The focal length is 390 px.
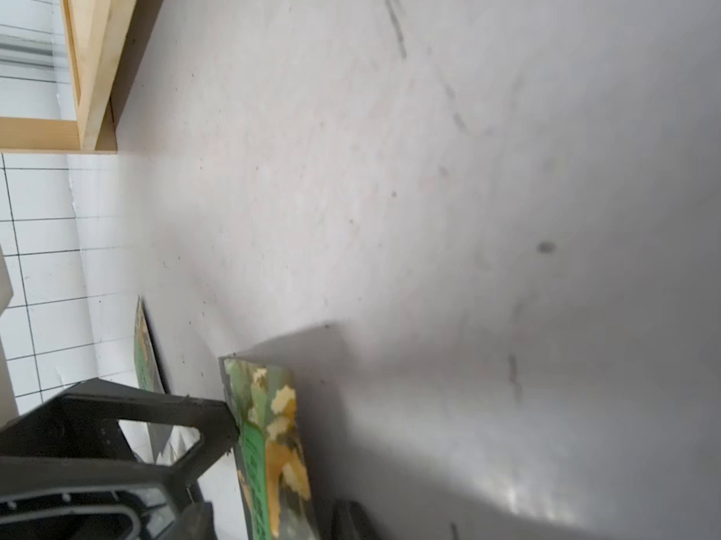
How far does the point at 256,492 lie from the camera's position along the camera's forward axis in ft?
0.330

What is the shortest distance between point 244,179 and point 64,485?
0.092 m

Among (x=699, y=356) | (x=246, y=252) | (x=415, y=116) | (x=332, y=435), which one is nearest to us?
(x=699, y=356)

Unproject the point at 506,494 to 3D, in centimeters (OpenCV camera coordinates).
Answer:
(2.2, 3.3, 6.5)

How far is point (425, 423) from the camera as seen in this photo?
0.075 metres

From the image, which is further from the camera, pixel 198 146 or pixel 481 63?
pixel 198 146

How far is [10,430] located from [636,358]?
0.538 feet

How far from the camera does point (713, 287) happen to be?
1.88 inches

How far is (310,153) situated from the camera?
89 millimetres

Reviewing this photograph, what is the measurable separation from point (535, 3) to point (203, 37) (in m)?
0.107

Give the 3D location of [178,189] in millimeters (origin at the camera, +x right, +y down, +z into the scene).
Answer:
(-80, -33, 161)

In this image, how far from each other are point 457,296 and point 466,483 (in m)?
0.030

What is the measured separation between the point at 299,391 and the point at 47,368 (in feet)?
2.370

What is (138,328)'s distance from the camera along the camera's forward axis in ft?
0.834

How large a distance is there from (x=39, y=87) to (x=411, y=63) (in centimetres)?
82.4

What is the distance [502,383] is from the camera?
0.208 ft

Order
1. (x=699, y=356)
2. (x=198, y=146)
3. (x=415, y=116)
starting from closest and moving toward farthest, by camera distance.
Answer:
(x=699, y=356), (x=415, y=116), (x=198, y=146)

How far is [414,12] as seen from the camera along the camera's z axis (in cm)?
6.8

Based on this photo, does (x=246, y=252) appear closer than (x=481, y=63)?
No

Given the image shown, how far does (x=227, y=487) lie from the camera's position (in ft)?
0.497

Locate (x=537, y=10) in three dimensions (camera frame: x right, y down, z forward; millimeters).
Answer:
(20, -29, 57)

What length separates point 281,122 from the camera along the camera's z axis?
0.096 metres

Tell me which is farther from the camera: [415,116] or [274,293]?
[274,293]
